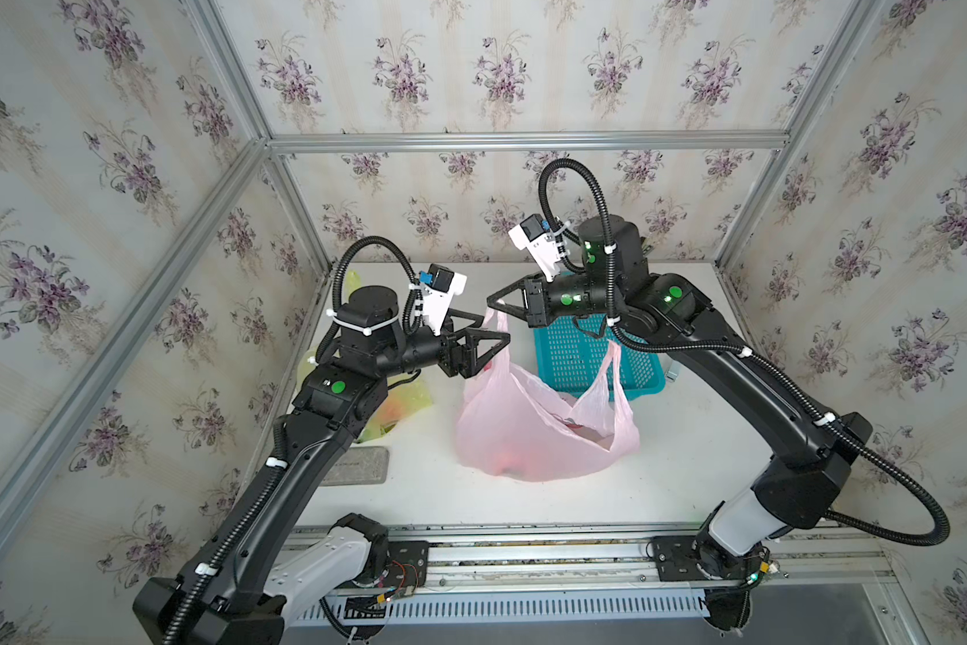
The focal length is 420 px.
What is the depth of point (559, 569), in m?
0.738
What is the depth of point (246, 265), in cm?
91.0
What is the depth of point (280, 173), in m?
0.989
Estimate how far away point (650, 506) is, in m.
0.822
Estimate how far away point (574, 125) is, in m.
0.974
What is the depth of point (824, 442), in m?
0.414
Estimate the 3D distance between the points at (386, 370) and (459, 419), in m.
0.208
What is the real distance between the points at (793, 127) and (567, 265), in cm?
74.8
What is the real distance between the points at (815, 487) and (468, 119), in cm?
89.8
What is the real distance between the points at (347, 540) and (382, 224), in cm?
79.0
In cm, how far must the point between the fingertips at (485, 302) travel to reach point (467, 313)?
5.1
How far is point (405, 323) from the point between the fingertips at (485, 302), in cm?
12.7
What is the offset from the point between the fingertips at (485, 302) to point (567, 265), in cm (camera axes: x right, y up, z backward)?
11.5, 5.0, 4.4
